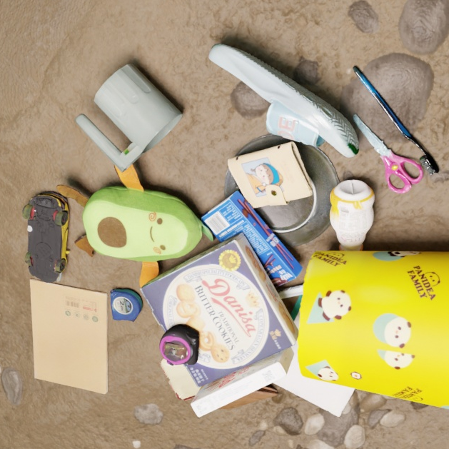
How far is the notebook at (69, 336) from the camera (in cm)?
118.0
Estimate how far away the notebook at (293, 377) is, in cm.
106.5
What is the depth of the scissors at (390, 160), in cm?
92.7
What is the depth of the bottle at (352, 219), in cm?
94.9
